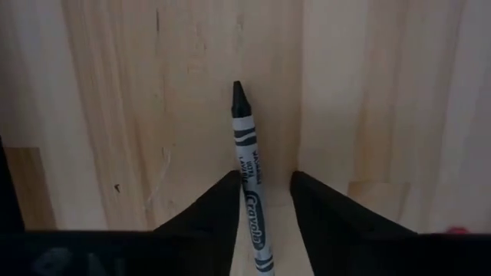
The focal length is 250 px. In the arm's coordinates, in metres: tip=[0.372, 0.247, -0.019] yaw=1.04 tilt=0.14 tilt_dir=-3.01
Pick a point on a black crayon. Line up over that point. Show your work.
Black crayon: at (245, 146)
Where the gripper would land: (270, 183)
Error right in the picture: about -0.008 m
Error up in the picture: about 0.024 m
Picture right, in the arm's axes = (cos(yaw), sin(yaw)) = (cos(1.04), sin(1.04)) = (0.506, 0.862)
Picture up, in the arm's axes = (-sin(yaw), cos(yaw)) = (-0.862, 0.506)
Move = error right * picture right + error up * picture up = -0.008 * (0.506, 0.862) + 0.024 * (-0.862, 0.506) = (-0.025, 0.005) m
Target = tip + move = (0.372, 0.247) + (-0.025, 0.005) = (0.347, 0.252) m
Distance to move = sqrt((-0.025)^2 + 0.005^2) = 0.025 m
Lined up already (within 0.02 m)? 0.025 >= 0.02, so no
